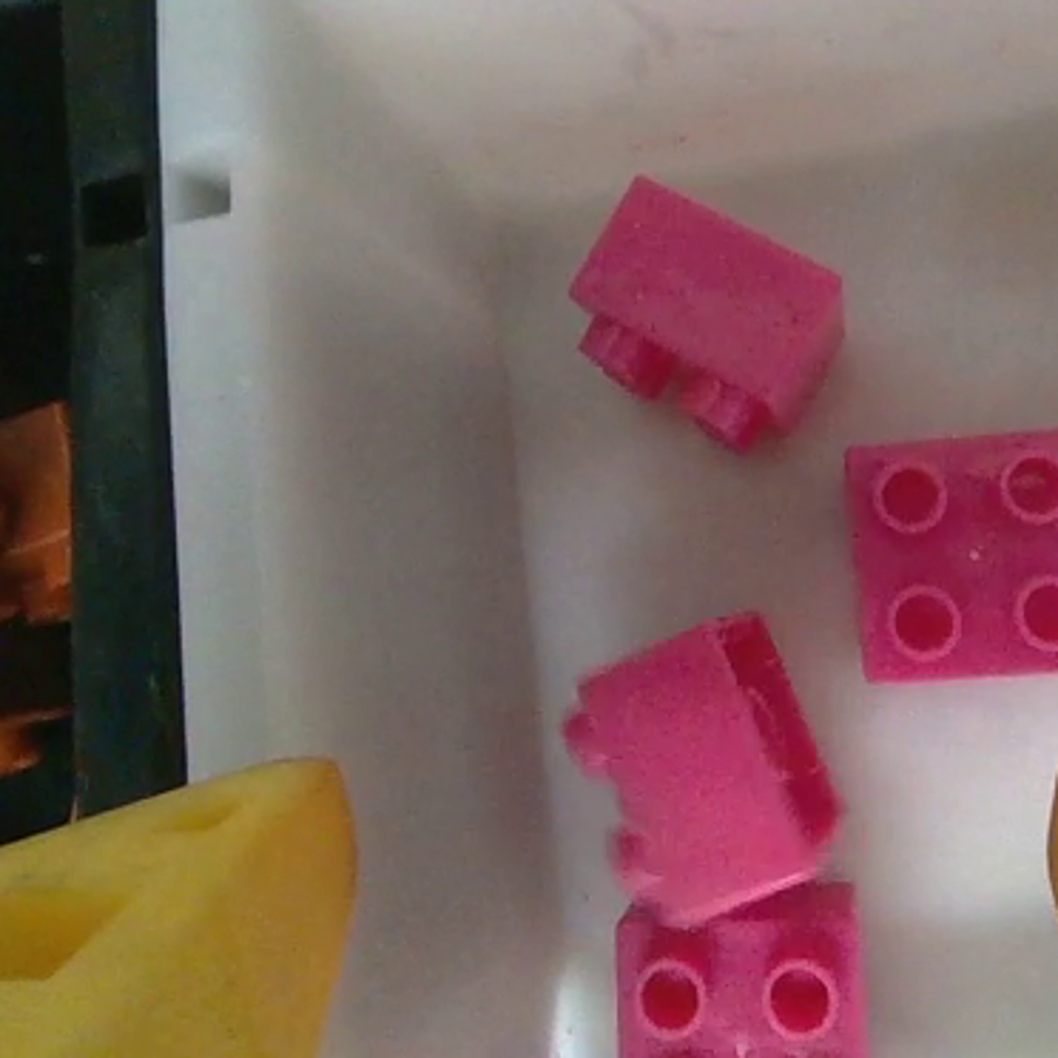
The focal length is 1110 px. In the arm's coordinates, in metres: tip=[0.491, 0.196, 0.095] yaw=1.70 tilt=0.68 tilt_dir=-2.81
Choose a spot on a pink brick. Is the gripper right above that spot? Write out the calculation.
Pink brick: pixel (695, 729)
Where the gripper would land: (754, 761)
Offset right in the image ≈ -0.008 m
Offset up in the image ≈ 0.004 m
Image right, in the arm's axes = (cos(yaw), sin(yaw)) = (cos(1.70), sin(1.70)) = (-0.129, 0.992)
Image up, in the arm's axes = (-sin(yaw), cos(yaw)) = (-0.992, -0.129)
Move = offset right × image right + offset up × image up = -0.008 × (-0.129, 0.992) + 0.004 × (-0.992, -0.129) = (-0.003, -0.008) m
New position = tip + move = (0.491, 0.196) + (-0.003, -0.008) = (0.488, 0.188) m
Distance to move = √((-0.003)² + (-0.008)²) = 0.009 m
Lined up (within 0.02 m)? 0.009 < 0.02, so yes
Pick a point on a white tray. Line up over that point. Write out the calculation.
White tray: pixel (1056, 18)
Where the gripper would land: (754, 761)
Offset right in the image ≈ 0.041 m
Offset up in the image ≈ 0.089 m
Image right, in the arm's axes = (cos(yaw), sin(yaw)) = (cos(1.70), sin(1.70)) = (-0.129, 0.992)
Image up, in the arm's axes = (-sin(yaw), cos(yaw)) = (-0.992, -0.129)
Move = offset right × image right + offset up × image up = 0.041 × (-0.129, 0.992) + 0.089 × (-0.992, -0.129) = (-0.094, 0.029) m
New position = tip + move = (0.491, 0.196) + (-0.094, 0.029) = (0.397, 0.225) m
Distance to move = √((-0.094)² + 0.029²) = 0.098 m
Lined up before the move (within 0.02 m)? 0.098 ≥ 0.02, so no
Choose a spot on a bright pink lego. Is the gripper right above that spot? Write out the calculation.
Bright pink lego: pixel (695, 297)
Where the gripper would land: (754, 761)
Offset right in the image ≈ -0.006 m
Offset up in the image ≈ 0.058 m
Image right, in the arm's axes = (cos(yaw), sin(yaw)) = (cos(1.70), sin(1.70)) = (-0.129, 0.992)
Image up, in the arm's axes = (-sin(yaw), cos(yaw)) = (-0.992, -0.129)
Move = offset right × image right + offset up × image up = -0.006 × (-0.129, 0.992) + 0.058 × (-0.992, -0.129) = (-0.057, -0.013) m
New position = tip + move = (0.491, 0.196) + (-0.057, -0.013) = (0.434, 0.183) m
Distance to move = √((-0.057)² + (-0.013)²) = 0.058 m
Lined up (within 0.02 m)? 0.058 ≥ 0.02, so no
